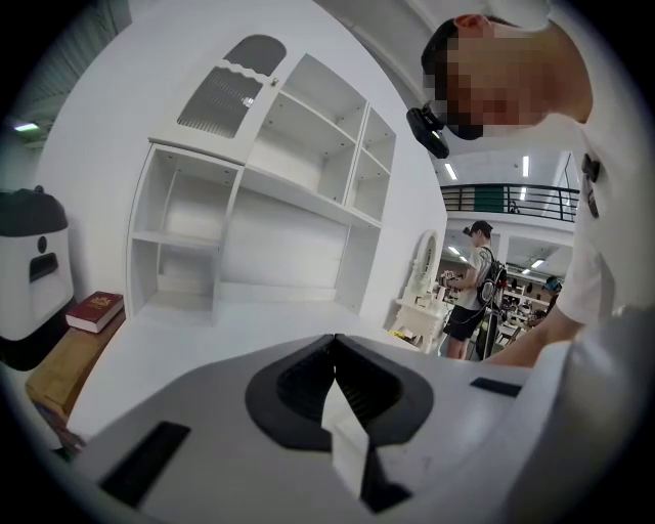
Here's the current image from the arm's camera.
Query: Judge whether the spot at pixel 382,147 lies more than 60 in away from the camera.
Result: No.
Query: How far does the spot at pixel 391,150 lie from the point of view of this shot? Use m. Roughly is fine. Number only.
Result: 0.77
